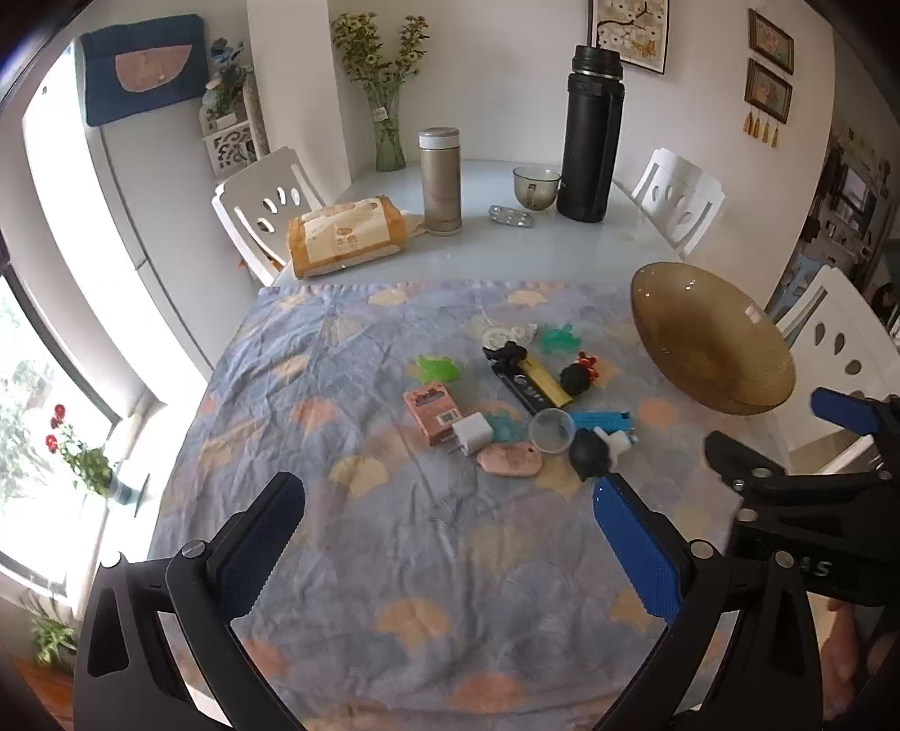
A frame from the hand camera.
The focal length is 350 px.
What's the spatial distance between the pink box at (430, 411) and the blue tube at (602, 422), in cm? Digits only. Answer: 17.2
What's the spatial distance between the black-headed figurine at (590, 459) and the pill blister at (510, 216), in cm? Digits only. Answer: 53.0
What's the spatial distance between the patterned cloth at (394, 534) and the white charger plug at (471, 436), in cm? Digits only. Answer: 11.0
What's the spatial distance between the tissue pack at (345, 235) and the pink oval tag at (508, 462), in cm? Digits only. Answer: 41.6
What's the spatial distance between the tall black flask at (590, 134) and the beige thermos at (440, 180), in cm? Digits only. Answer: 30.5
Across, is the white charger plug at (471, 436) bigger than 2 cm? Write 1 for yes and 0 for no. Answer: 1
